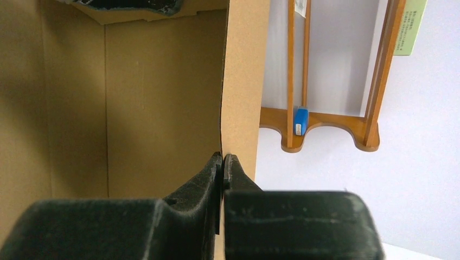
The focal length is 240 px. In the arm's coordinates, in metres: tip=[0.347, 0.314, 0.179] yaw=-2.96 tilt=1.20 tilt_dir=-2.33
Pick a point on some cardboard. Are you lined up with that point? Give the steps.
Cardboard: pixel (120, 115)
Spot straight below the gripper: (62, 125)
Offset right in the image ≈ 0.047 m
Offset up in the image ≈ 0.003 m
Image right, in the arm's axes = (cos(yaw), sin(yaw)) = (cos(-2.96), sin(-2.96)) = (-0.984, -0.181)
Image up, in the arm's axes = (-sin(yaw), cos(yaw)) = (0.181, -0.984)
Move = offset right · image right + offset up · image up = 0.047 · (-0.984, -0.181) + 0.003 · (0.181, -0.984) = (-0.046, -0.011) m
Goal = tip + move = (0.347, 0.314) + (-0.046, -0.011) = (0.301, 0.303) m
Distance to move = √((-0.046)² + (-0.011)²) = 0.047 m
Lined up (within 0.02 m)? 0.047 ≥ 0.02, so no
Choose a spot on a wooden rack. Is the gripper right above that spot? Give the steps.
Wooden rack: pixel (276, 118)
Spot straight below the gripper: (62, 125)
Offset right in the image ≈ 0.377 m
Offset up in the image ≈ -0.067 m, after correcting for the viewing angle (in raw pixels, the point is above the landing spot)
Image right, in the arm's axes = (cos(yaw), sin(yaw)) = (cos(-2.96), sin(-2.96)) = (-0.984, -0.181)
Image up, in the arm's axes = (-sin(yaw), cos(yaw)) = (0.181, -0.984)
Move = offset right · image right + offset up · image up = 0.377 · (-0.984, -0.181) + (-0.067) · (0.181, -0.984) = (-0.383, -0.002) m
Goal = tip + move = (0.347, 0.314) + (-0.383, -0.002) = (-0.036, 0.312) m
Distance to move = √((-0.383)² + (-0.002)²) = 0.383 m
Lined up (within 0.02 m)? 0.383 ≥ 0.02, so no
